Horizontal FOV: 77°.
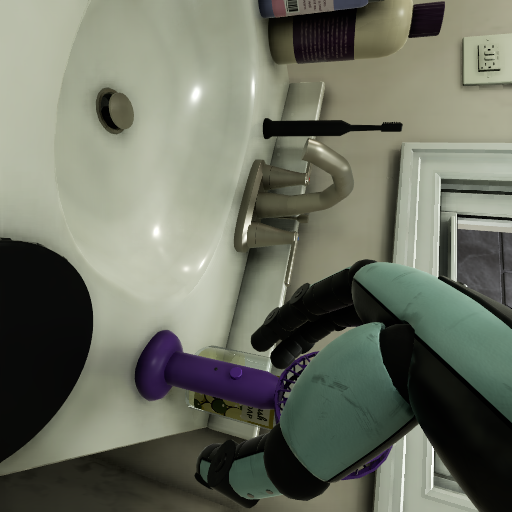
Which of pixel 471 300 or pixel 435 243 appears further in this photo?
pixel 435 243

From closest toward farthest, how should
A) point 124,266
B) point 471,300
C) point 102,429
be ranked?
1. point 471,300
2. point 102,429
3. point 124,266

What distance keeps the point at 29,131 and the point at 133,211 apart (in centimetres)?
22.6

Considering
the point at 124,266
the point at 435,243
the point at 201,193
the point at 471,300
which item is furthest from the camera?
the point at 435,243

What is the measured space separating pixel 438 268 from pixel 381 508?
313 millimetres

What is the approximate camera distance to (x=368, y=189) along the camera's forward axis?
1.810 ft

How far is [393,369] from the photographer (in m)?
0.070

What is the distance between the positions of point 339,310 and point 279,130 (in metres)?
0.449

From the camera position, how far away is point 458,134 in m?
0.551

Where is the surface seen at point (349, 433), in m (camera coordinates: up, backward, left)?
(-0.039, -0.071, -0.021)

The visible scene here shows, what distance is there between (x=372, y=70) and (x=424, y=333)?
731mm

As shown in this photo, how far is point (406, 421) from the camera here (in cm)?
6.9

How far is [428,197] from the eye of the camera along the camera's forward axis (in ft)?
1.671

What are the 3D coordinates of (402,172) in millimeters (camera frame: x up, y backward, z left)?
(136, -528, -239)

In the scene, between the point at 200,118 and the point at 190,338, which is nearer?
the point at 190,338

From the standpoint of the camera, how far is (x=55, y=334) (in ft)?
0.578

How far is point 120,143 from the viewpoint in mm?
389

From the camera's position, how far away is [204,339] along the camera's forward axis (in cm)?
41.1

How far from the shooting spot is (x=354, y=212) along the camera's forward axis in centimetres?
54.1

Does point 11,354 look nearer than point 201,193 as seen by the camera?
Yes

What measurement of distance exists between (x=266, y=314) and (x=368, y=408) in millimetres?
423

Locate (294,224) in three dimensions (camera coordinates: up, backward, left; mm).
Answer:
(52, -536, -64)

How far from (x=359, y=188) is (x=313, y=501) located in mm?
462
